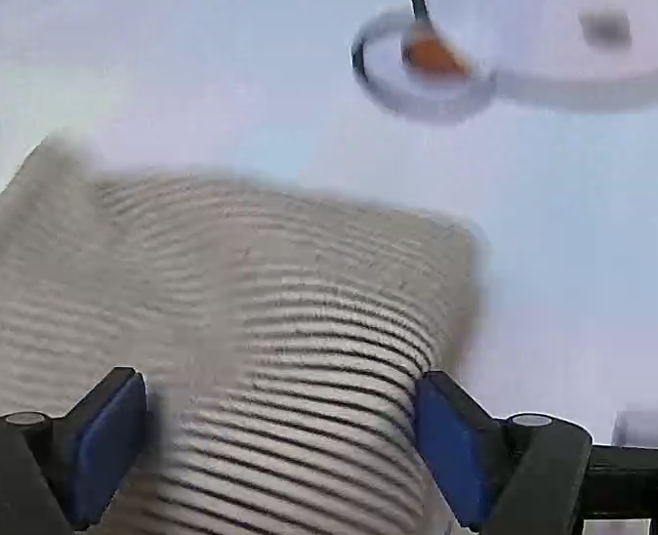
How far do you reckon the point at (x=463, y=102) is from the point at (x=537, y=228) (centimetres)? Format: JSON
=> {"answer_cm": 7.2}
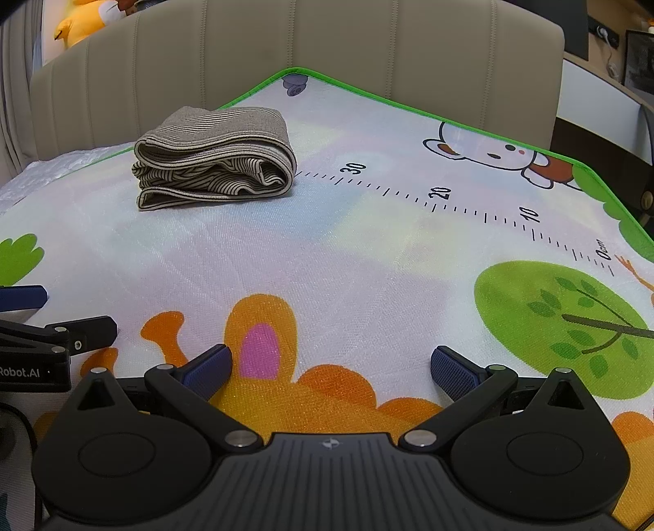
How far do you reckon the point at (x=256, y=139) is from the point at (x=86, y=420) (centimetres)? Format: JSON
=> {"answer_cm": 19.6}
